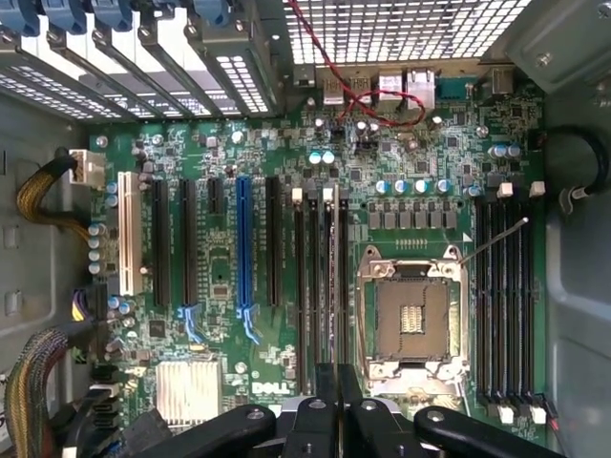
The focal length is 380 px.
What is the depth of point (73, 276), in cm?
26.3
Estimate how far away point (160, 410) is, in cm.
26.4
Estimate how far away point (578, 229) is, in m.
0.229
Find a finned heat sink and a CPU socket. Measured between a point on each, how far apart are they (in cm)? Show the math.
Finned heat sink: at (188, 391), depth ≈ 26.4 cm
CPU socket: at (412, 320), depth ≈ 26.2 cm
Offset in the image plane ≈ 16.6 cm
Depth offset = 26.4 − 26.2 = 0.2 cm
Straight-line distance = √(offset in the image plane² + depth offset²) = √(16.6² + 0.2²) = 16.6 cm
